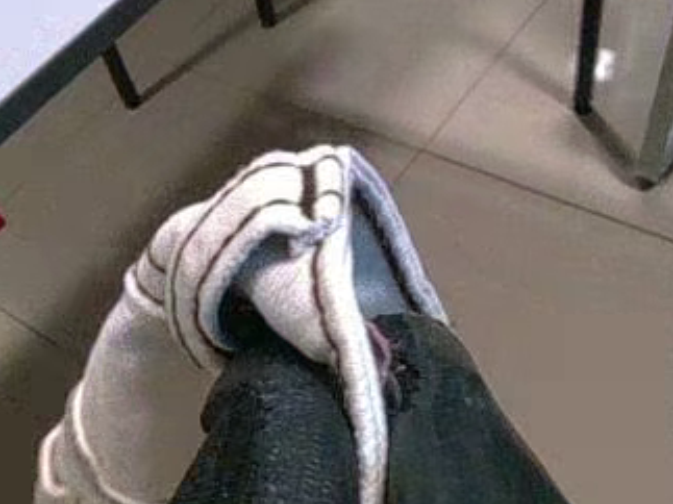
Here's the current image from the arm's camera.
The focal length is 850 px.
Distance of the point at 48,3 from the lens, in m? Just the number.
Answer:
0.363
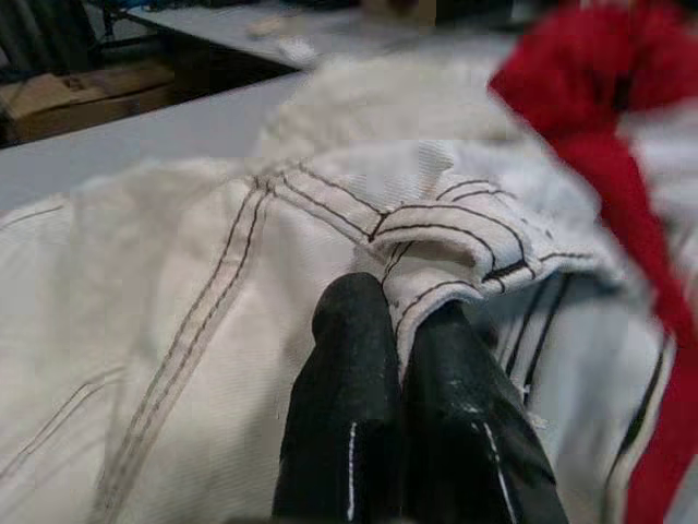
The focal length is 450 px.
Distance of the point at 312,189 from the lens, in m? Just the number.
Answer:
0.135
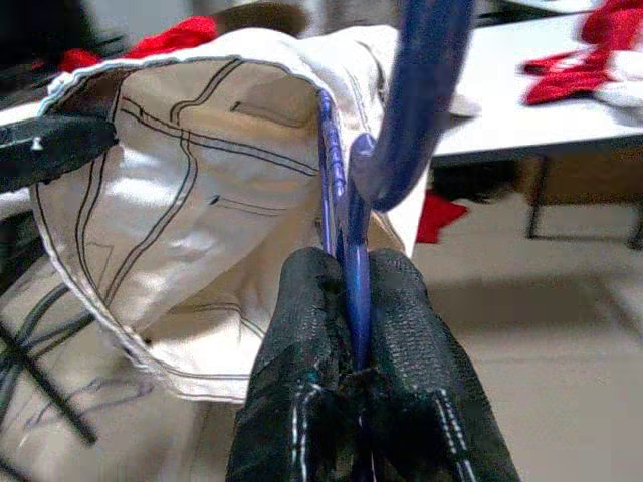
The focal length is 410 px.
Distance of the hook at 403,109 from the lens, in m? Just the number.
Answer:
0.049
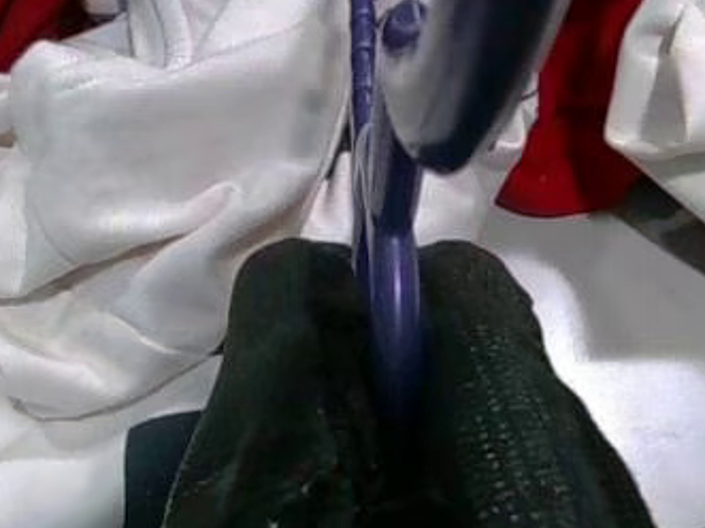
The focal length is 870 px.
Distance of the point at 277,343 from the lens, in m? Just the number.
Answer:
0.071
